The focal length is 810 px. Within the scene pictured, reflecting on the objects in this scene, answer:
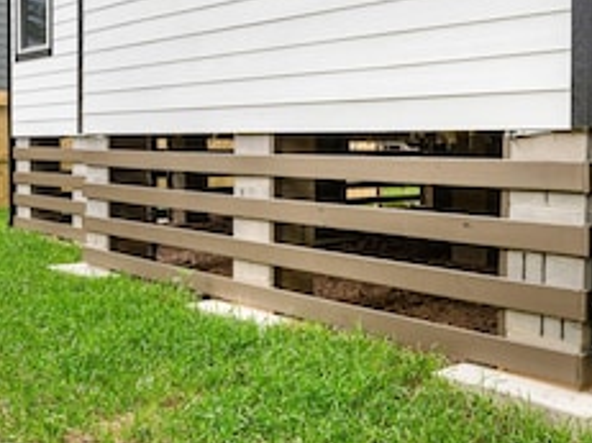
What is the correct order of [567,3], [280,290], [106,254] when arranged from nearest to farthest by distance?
[567,3] → [280,290] → [106,254]

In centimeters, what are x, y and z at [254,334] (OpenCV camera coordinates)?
(-19, 52, 400)

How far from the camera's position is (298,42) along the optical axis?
14.0 feet

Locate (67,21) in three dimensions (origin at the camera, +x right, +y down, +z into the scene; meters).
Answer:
(-1.96, -1.75, 6.96)

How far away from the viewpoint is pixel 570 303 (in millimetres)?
3059

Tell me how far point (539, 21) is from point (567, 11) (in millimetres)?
141

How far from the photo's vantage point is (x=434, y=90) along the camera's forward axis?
3569 millimetres

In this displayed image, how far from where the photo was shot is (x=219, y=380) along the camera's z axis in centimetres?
346

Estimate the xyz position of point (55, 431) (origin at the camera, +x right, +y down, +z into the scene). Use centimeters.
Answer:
(-84, 72, 302)

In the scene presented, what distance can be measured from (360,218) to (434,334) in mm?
653

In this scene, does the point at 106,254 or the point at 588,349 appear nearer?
the point at 588,349

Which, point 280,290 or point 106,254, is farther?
point 106,254

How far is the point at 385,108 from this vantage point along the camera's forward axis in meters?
3.82

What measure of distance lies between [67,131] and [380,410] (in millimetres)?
4745

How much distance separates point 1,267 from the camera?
19.6 ft

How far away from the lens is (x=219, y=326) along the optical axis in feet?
13.6

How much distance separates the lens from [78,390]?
3399 mm

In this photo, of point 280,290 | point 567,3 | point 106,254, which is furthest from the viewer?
point 106,254

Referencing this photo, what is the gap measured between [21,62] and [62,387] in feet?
17.2

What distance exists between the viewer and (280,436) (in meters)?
2.86

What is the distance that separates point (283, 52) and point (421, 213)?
4.39ft

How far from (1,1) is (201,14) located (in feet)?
28.0
